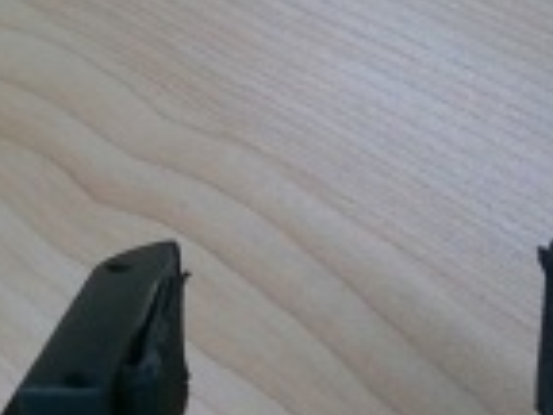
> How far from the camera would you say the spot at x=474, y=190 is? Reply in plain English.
The distance between the lens and the spot at x=474, y=190 is 181 millimeters.
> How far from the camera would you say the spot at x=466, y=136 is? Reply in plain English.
The distance between the lens and the spot at x=466, y=136 is 187 millimeters.
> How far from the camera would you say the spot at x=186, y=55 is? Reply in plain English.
The distance between the lens and the spot at x=186, y=55 is 223 millimeters.
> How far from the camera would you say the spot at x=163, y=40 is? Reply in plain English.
The distance between the lens and the spot at x=163, y=40 is 229 millimeters.
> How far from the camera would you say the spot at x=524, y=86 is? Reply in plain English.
The distance between the lens and the spot at x=524, y=86 is 189 millimeters.
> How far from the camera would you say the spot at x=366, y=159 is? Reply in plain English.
The distance between the lens and the spot at x=366, y=159 is 192 millimeters.
